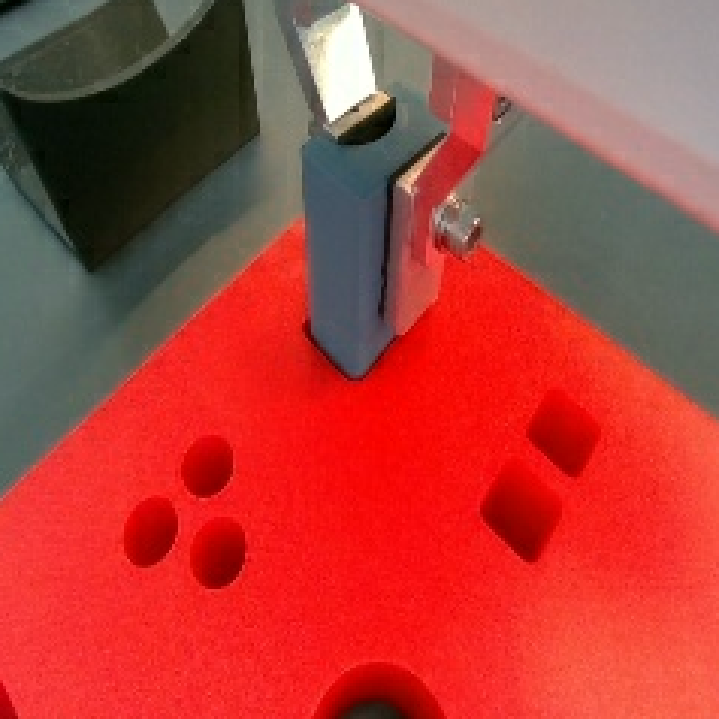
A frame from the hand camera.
Report the depth value at the spot at pixel (354, 487). Answer in cm.

13.4 cm

Work out how far the red board at (336, 575) is from the camera's viewpoint. Answer in cm. Write N/A for anything that's not in the picture.

12.3 cm

